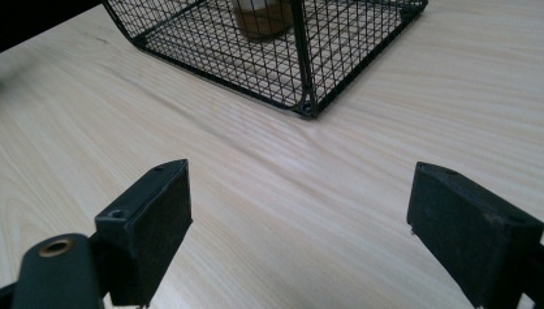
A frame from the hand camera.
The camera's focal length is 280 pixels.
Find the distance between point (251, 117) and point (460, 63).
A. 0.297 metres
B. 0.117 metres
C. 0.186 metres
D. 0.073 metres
C
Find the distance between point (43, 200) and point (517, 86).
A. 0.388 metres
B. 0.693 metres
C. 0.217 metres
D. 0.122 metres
A
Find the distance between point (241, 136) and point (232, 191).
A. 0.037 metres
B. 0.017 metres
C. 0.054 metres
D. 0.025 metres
C
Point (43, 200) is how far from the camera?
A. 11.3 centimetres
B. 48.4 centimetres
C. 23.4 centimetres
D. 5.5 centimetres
C
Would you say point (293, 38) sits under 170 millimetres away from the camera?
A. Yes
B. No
B
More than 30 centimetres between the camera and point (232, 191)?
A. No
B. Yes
A
